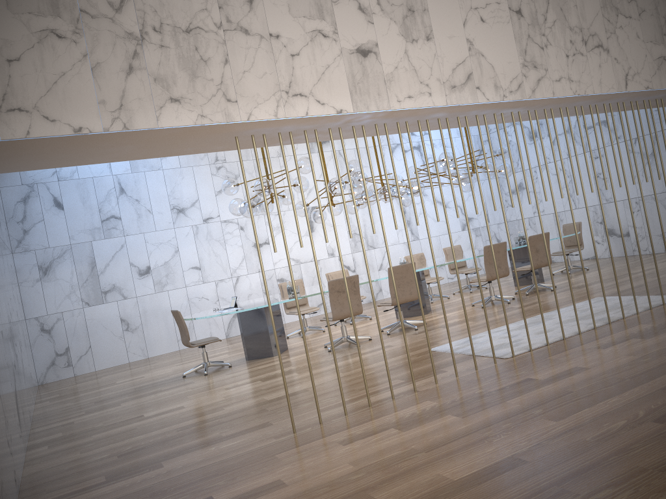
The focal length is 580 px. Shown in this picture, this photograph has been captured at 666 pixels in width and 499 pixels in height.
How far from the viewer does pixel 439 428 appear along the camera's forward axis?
13.5 feet

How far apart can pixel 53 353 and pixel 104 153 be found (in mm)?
7645

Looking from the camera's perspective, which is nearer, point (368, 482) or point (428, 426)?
point (368, 482)

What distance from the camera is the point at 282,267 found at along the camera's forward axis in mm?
12999

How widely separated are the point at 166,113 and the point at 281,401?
3.09 metres

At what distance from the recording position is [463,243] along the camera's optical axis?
50.2ft

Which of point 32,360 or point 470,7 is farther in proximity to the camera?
point 32,360

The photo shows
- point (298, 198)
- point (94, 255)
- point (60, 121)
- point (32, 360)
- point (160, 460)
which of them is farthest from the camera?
point (298, 198)

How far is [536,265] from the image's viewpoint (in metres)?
9.84

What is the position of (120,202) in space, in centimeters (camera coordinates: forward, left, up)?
(1161, 427, 95)

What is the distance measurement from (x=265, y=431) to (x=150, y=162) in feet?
27.8

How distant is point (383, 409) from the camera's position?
485 centimetres

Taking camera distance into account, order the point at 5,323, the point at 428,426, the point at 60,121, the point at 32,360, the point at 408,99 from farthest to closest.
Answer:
the point at 32,360
the point at 5,323
the point at 408,99
the point at 428,426
the point at 60,121

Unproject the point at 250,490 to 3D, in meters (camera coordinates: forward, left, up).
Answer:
(3.66, 0.53, -1.53)

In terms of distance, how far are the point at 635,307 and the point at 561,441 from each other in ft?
13.7

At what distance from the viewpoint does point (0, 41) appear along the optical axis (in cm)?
375

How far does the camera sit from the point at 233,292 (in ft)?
40.9

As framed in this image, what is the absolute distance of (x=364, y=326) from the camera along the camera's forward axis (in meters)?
10.0

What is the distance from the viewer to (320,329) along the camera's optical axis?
34.0 ft

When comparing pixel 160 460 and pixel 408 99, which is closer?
pixel 160 460

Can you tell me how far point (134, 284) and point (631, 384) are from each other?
9.61m

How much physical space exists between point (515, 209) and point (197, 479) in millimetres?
13339

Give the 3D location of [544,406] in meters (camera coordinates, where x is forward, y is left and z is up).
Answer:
(4.13, -1.51, -1.13)
